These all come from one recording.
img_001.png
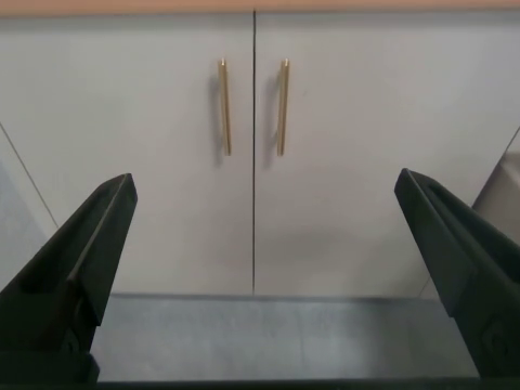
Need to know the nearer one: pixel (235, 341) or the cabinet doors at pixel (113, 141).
The cabinet doors at pixel (113, 141)
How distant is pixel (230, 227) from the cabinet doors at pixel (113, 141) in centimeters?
27.3 centimeters
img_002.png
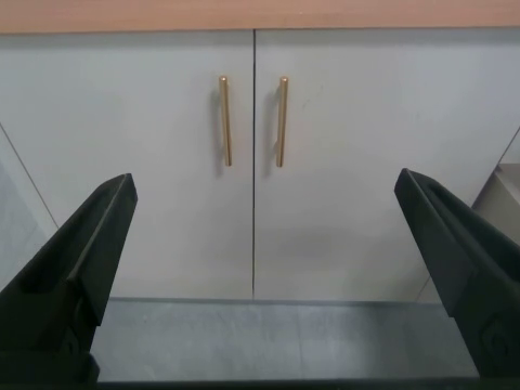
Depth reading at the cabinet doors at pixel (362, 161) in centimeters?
57.7 centimeters
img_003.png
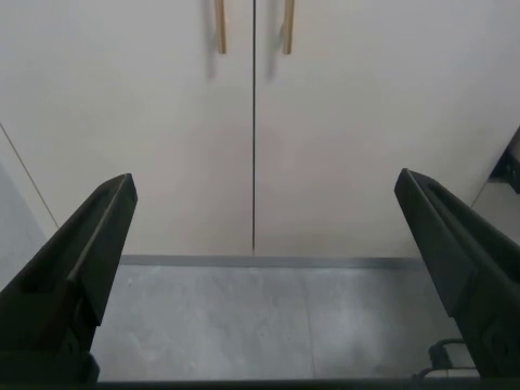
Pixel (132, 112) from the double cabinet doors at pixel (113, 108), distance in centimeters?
3.0 centimeters
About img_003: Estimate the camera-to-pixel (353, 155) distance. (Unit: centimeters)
57.4 centimeters
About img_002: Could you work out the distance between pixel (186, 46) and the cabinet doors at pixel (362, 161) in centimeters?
32.3 centimeters
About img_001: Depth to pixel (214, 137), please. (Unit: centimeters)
54.3 centimeters
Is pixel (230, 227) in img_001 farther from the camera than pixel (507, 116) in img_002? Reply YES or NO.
YES
